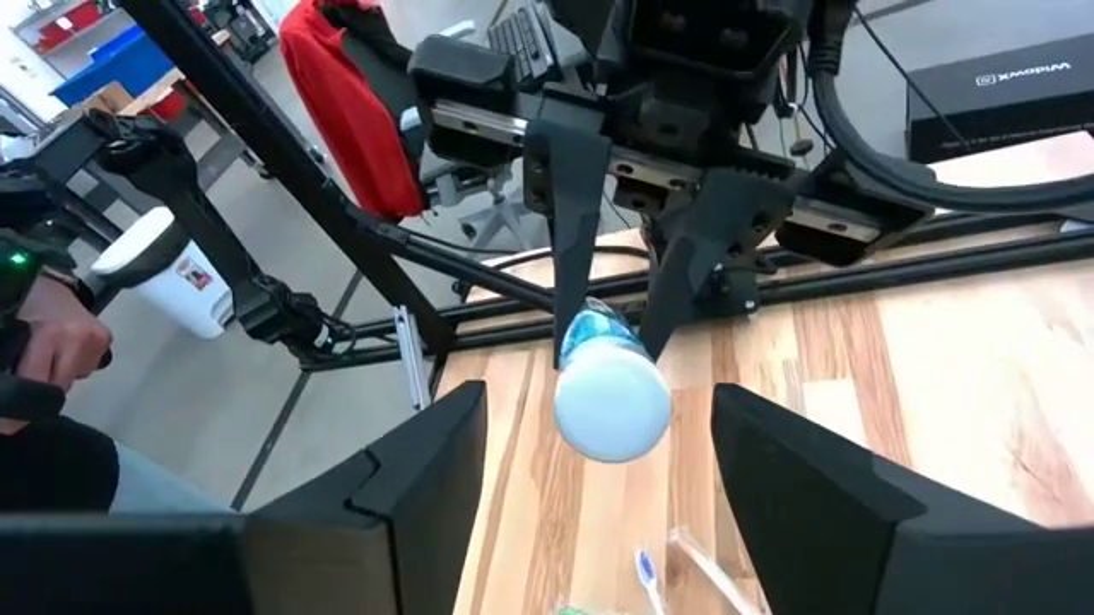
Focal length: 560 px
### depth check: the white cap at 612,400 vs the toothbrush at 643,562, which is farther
The toothbrush.

